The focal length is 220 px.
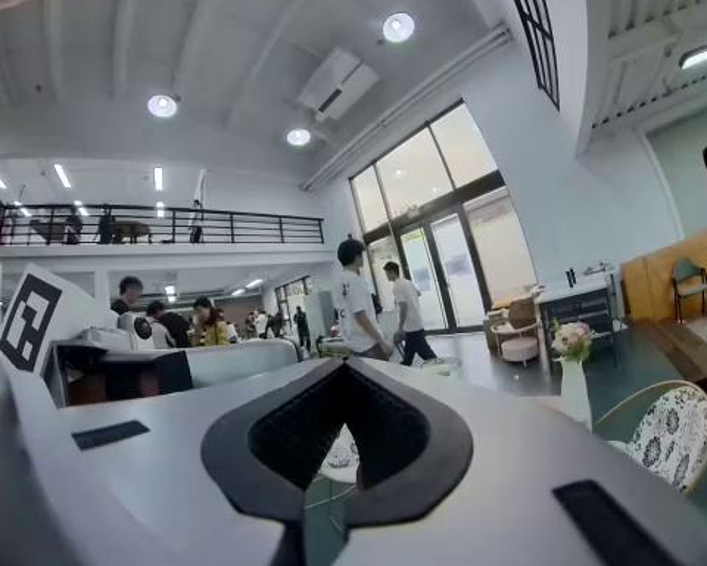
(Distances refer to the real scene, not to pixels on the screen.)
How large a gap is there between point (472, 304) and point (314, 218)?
444.8 centimetres

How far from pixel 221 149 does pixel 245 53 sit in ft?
7.83

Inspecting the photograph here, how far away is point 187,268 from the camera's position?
3.83 m

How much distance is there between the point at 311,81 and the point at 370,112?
1541 mm

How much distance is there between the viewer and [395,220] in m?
4.91

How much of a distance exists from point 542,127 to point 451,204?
82.84 inches

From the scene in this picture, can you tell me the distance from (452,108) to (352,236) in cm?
369.5

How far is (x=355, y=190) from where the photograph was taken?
571.1 centimetres

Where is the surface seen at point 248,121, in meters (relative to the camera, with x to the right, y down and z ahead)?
(-2.620, -3.896, 4.301)

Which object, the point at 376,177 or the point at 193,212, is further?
the point at 376,177

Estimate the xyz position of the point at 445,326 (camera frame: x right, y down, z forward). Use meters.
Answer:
(1.865, 0.915, 4.416)

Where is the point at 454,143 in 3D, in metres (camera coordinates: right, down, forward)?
(2.050, -2.713, 3.703)

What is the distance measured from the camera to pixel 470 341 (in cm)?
364.7

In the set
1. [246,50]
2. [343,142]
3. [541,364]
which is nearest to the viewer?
[541,364]

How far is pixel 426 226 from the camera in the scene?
4425mm

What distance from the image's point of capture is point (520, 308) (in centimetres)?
259.9

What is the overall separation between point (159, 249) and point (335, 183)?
14.743 feet

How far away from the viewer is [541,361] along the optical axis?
82.44 inches

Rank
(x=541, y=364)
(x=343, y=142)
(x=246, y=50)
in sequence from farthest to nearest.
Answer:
(x=343, y=142)
(x=246, y=50)
(x=541, y=364)

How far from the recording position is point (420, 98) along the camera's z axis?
11.057 ft

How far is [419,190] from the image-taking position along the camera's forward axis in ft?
14.59

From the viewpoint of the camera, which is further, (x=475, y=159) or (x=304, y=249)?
(x=304, y=249)

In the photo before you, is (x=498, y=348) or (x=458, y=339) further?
(x=458, y=339)
